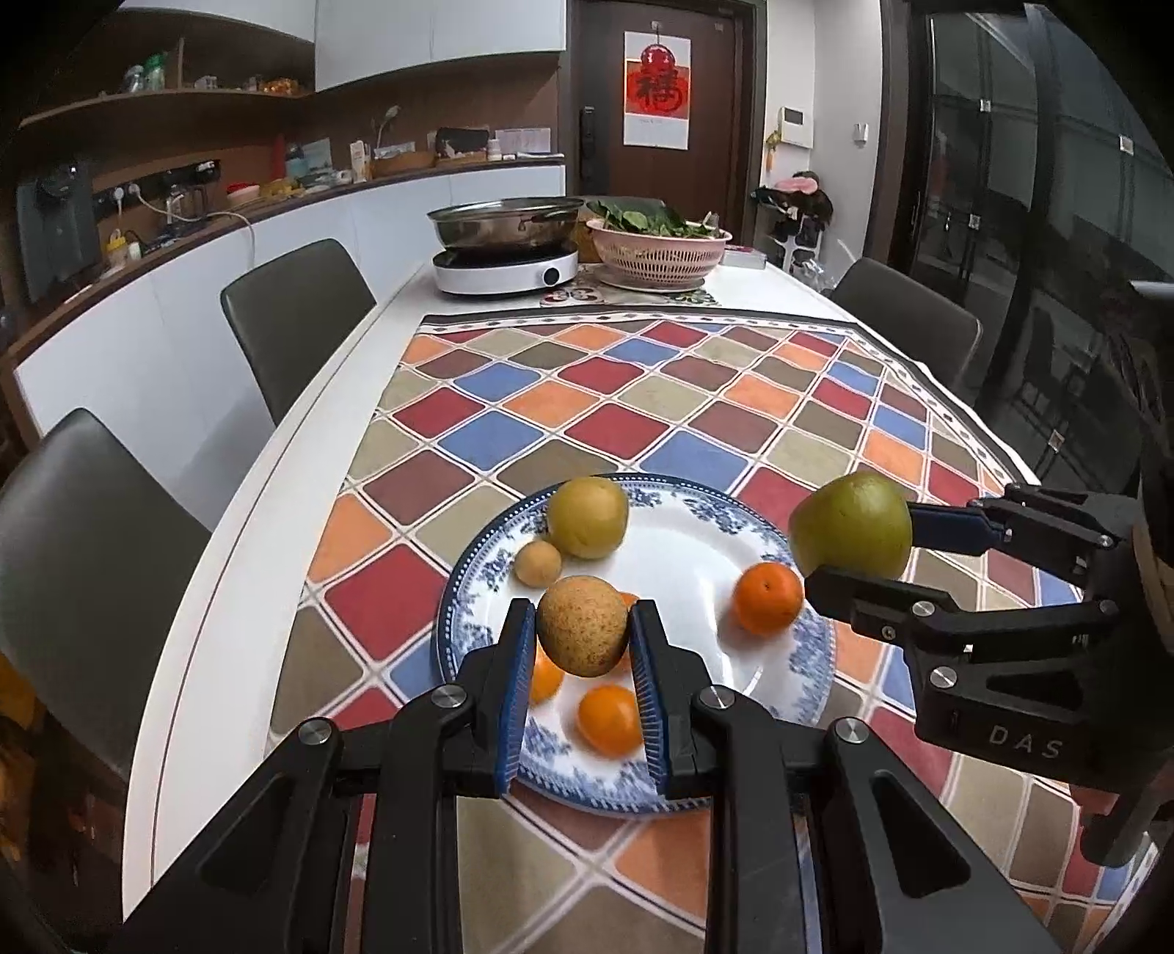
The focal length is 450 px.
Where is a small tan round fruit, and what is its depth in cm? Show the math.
Position in the image: (580, 610)
Edge pixels: (581, 575), (581, 676)
Size in the image = 676 - 575 = 101 px
Physical size ≈ 2.7 cm
Depth = focal length * physical size / size in the image = 450 * 2.7 / 101 = 12.0 cm
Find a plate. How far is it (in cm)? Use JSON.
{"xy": [690, 541], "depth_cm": 28.5}
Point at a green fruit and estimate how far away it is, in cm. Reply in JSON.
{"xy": [853, 525], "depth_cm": 13.2}
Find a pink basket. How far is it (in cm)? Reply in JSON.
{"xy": [654, 260], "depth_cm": 62.1}
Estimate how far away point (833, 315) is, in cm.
69.5
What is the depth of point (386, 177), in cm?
138.4
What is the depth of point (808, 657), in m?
0.212
